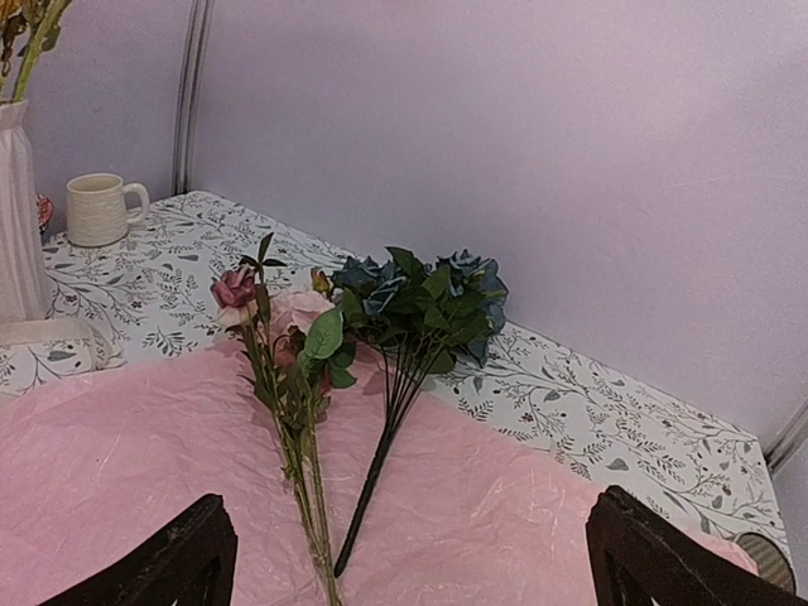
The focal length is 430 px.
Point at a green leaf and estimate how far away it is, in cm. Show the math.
Position in the image: (323, 340)
Edges: (314, 359), (339, 309)
Apparent size = √((339 − 314)² + (359 − 309)²) = 56 px
Real size ≈ 5.2 cm
Distance = focal length × real size ÷ apparent size = 430 × 5.2 ÷ 56 = 39.9 cm
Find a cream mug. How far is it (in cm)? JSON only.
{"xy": [99, 220], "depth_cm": 49.6}
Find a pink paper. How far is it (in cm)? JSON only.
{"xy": [475, 520], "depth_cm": 30.8}
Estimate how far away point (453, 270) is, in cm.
49.3
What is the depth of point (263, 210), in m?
0.73
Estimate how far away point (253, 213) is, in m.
0.73
